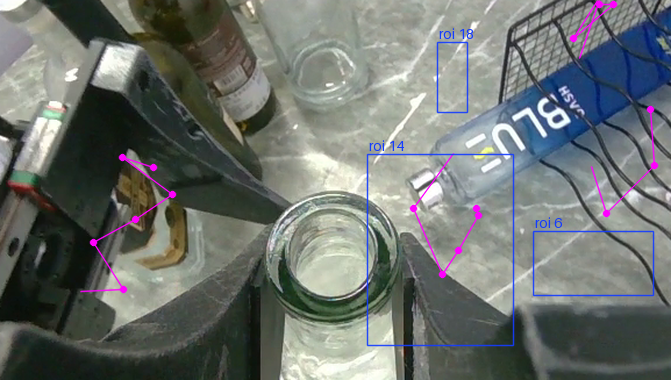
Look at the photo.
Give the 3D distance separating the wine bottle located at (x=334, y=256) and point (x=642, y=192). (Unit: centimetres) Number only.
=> 42.7
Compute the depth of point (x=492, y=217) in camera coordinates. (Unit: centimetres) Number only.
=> 47.8
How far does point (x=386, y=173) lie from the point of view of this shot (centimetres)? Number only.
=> 52.0
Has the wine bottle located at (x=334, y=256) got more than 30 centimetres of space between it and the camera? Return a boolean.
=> False
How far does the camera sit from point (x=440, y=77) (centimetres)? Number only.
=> 55.3
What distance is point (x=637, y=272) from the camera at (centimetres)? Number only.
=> 43.2
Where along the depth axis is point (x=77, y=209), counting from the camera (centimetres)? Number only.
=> 18.4
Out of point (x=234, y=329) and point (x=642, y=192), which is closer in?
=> point (x=234, y=329)
